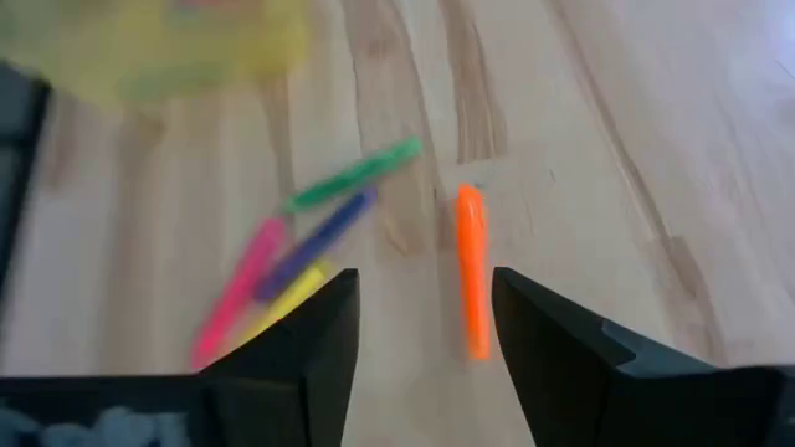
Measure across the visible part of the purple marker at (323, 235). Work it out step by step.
Real size ≈ 8.9 cm
Endpoints: (257, 298), (375, 187)
Size in the image = √((375 - 257)² + (298 - 187)²) = 162 px
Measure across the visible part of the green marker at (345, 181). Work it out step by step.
Real size ≈ 9.1 cm
Endpoints: (285, 212), (422, 143)
Size in the image = √((422 - 285)² + (212 - 143)²) = 153 px
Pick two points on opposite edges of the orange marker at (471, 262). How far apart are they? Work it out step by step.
Real size ≈ 8.9 cm
Endpoints: (470, 186), (473, 357)
Size in the image = √((473 - 470)² + (357 - 186)²) = 171 px
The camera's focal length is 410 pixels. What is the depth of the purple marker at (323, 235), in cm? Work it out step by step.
Distance = focal length × real size / size in the image = 410 × 8.9 / 162 = 22.5 cm
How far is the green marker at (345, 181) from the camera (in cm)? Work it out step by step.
Distance = focal length × real size / size in the image = 410 × 9.1 / 153 = 24.4 cm
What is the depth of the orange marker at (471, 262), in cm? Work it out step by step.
Distance = focal length × real size / size in the image = 410 × 8.9 / 171 = 21.3 cm
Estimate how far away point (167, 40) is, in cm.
24.2
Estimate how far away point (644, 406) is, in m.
0.054
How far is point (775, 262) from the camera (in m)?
0.189
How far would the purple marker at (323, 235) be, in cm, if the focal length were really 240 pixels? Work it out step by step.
Distance = focal length × real size / size in the image = 240 × 8.9 / 162 = 13.2 cm
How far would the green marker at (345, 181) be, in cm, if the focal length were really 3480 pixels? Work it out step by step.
Distance = focal length × real size / size in the image = 3480 × 9.1 / 153 = 207.0 cm
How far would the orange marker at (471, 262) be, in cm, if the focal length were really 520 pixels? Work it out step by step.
Distance = focal length × real size / size in the image = 520 × 8.9 / 171 = 27.1 cm
